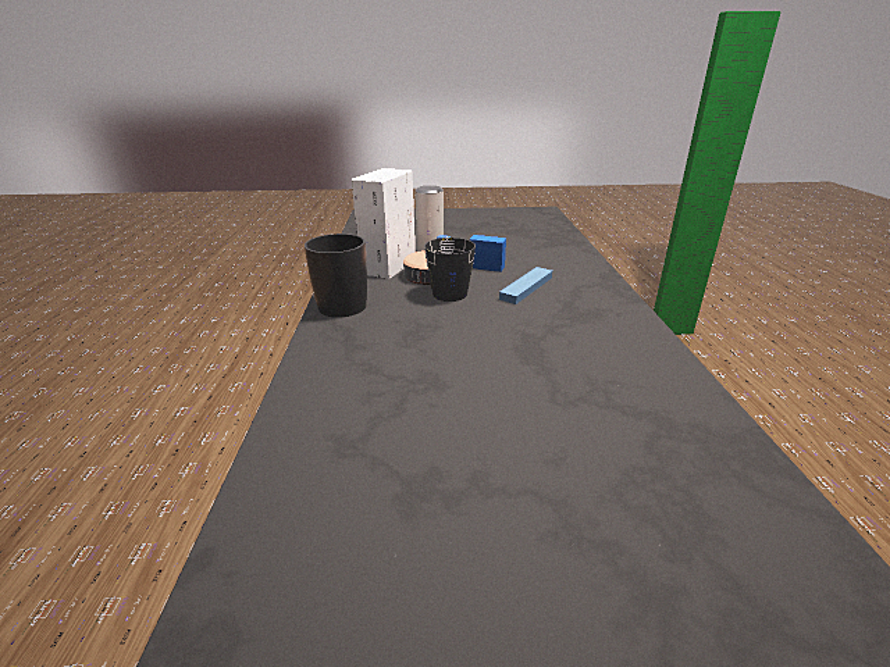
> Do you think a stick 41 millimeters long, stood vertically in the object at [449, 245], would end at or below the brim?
yep
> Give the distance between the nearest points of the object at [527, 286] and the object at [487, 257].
~57 millimeters
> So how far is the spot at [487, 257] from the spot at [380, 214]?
~211 millimeters
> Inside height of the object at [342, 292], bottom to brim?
~104 millimeters
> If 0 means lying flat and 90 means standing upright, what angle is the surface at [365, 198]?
~90°
